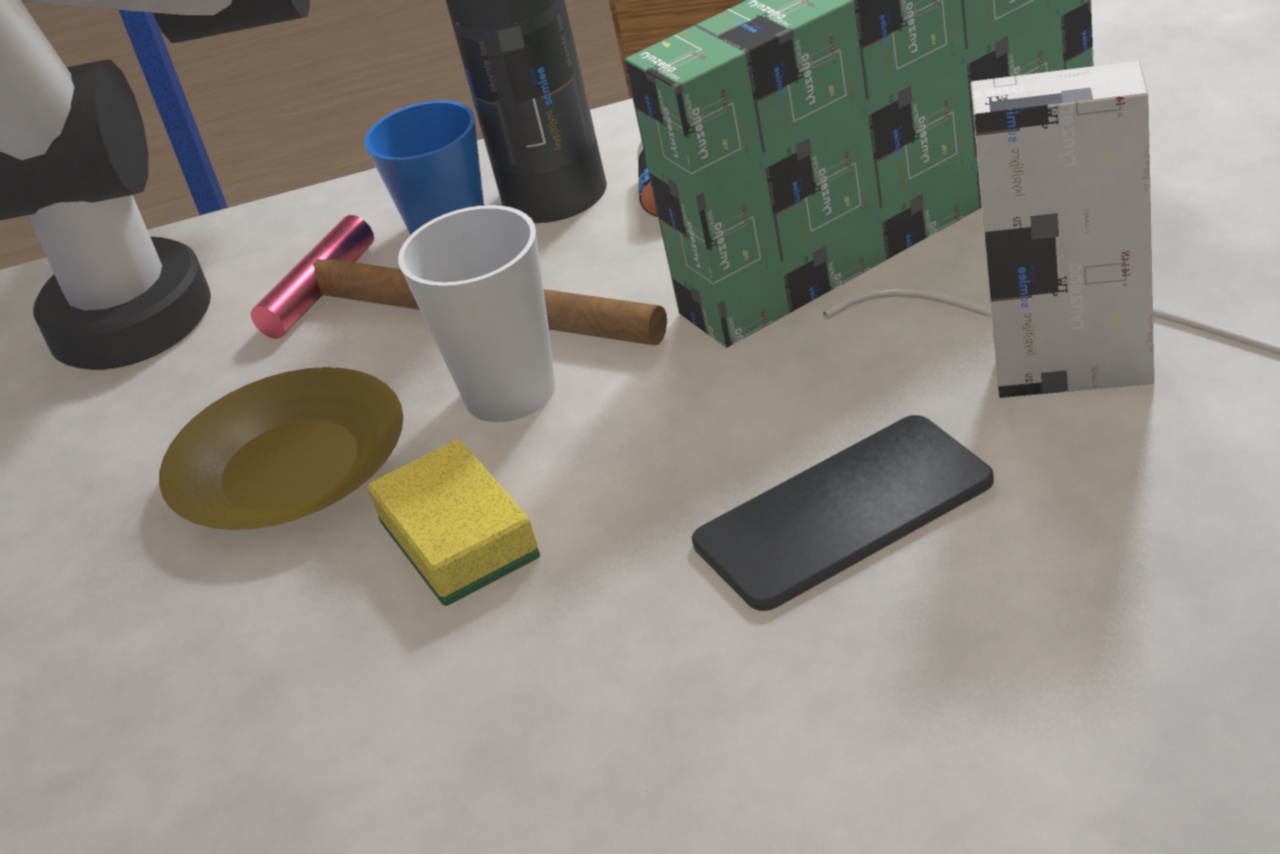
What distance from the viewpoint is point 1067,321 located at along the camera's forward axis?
39.46 inches

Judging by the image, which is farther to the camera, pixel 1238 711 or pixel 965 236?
pixel 965 236

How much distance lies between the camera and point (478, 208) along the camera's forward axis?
3.591ft

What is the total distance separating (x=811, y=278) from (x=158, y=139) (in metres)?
2.728

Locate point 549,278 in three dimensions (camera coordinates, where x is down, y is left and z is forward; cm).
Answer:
(-9.8, 6.0, 122.4)

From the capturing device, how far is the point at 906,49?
3.590ft

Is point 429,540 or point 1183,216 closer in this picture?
point 429,540

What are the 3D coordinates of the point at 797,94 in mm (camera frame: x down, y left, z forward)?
(-192, -91, 1065)

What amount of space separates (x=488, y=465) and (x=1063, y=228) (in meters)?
0.354

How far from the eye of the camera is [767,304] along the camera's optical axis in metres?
1.127

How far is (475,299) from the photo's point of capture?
1.042 m

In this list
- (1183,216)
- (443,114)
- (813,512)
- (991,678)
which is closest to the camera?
(991,678)

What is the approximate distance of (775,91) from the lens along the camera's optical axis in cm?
105.5

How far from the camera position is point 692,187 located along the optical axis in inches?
41.58

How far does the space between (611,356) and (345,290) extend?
8.12 inches

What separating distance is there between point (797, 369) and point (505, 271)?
18.6 cm

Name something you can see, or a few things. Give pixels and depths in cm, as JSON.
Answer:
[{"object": "cup", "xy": [485, 310], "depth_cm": 104.9}, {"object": "hammer", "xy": [391, 289], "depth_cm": 121.3}]

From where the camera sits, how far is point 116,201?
3.952 feet
